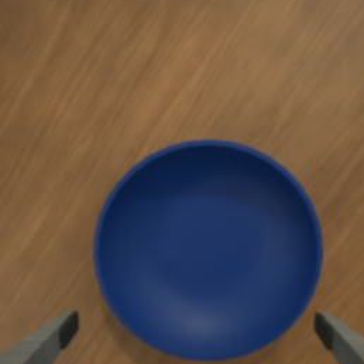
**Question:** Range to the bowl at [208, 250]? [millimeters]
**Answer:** Estimated at 214 millimeters.

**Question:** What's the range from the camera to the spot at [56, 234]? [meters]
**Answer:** Around 0.224 meters.

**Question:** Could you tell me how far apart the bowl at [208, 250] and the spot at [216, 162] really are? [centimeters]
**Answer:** 5.9 centimeters

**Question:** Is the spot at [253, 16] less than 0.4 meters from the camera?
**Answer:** Yep

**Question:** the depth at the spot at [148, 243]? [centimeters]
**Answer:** Looks like 21.5 centimeters.

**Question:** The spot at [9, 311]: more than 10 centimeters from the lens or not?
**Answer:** Yep

